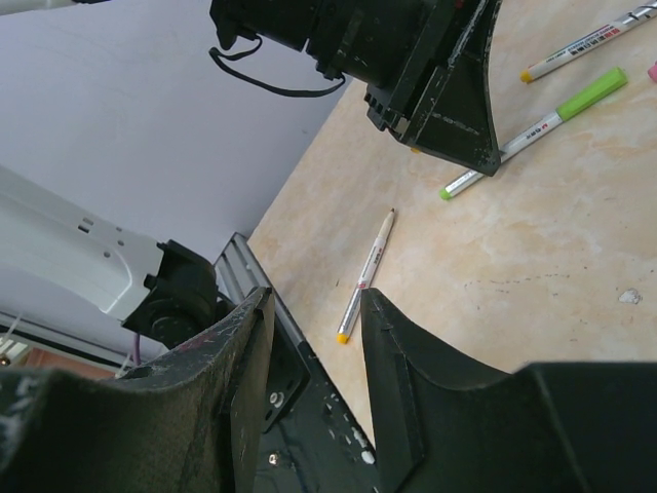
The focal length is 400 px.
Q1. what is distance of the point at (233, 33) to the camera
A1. Around 9.1 in.

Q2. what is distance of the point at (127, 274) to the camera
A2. Around 12.9 in.

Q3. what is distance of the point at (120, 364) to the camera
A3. Around 27.6 in.

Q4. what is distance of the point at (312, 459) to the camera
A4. Around 12.1 in.

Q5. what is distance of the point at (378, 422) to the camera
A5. Around 3.9 in.

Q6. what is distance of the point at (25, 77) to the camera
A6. Around 20.9 in.

